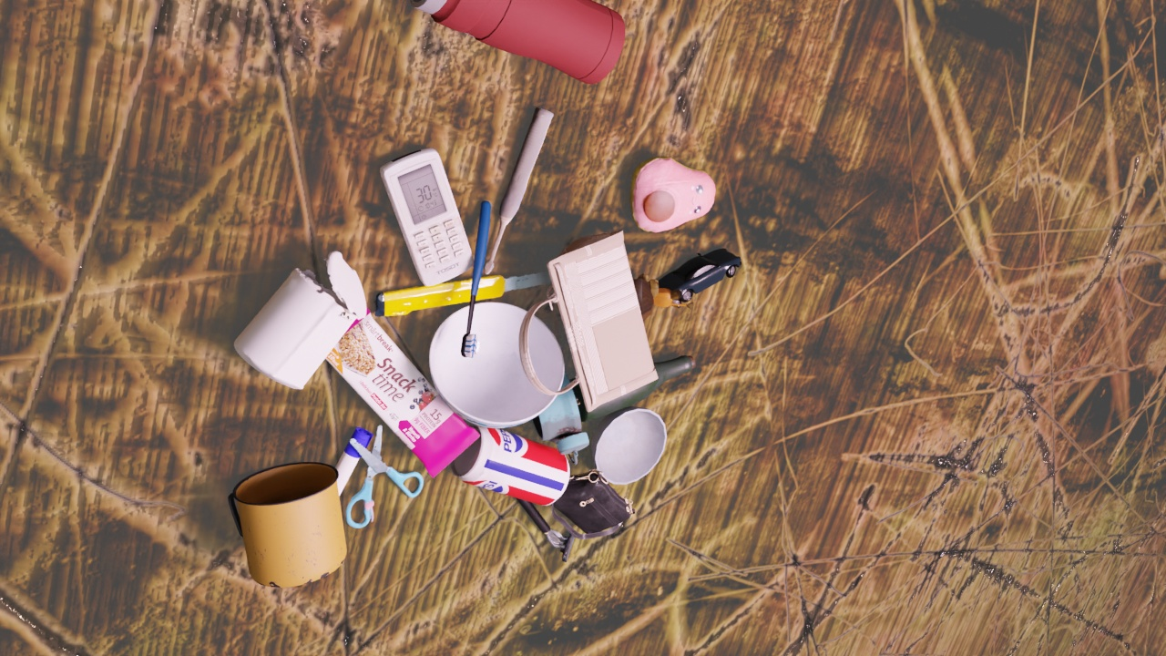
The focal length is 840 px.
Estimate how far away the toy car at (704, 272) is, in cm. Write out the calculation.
Opposite edges: (670, 296), (739, 257)
Actual span across the view ≈ 9.8 cm
Span in the image = √((739 − 670)² + (296 − 257)²) = 79 px
Distance from the camera = focal length × actual span ÷ span in the image = 840 × 9.8 ÷ 79 = 104.2 cm
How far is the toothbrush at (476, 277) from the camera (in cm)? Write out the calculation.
Opposite edges: (485, 201), (468, 357)
Actual span across the view ≈ 16.5 cm
Span in the image = √((485 − 468)² + (357 − 201)²) = 157 px
Distance from the camera = focal length × actual span ÷ span in the image = 840 × 16.5 ÷ 157 = 88.3 cm
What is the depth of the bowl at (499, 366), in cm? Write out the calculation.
Opposite edges: (428, 365), (565, 365)
Actual span across the view ≈ 14.9 cm
Span in the image = 565 − 428 = 137 px
Distance from the camera = focal length × actual span ÷ span in the image = 840 × 14.9 ÷ 137 = 91.4 cm
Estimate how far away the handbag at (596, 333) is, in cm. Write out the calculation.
Opposite edges: (592, 236), (592, 412)
Actual span across the view ≈ 18.8 cm
Span in the image = 412 − 236 = 176 px
Distance from the camera = focal length × actual span ÷ span in the image = 840 × 18.8 ÷ 176 = 89.7 cm
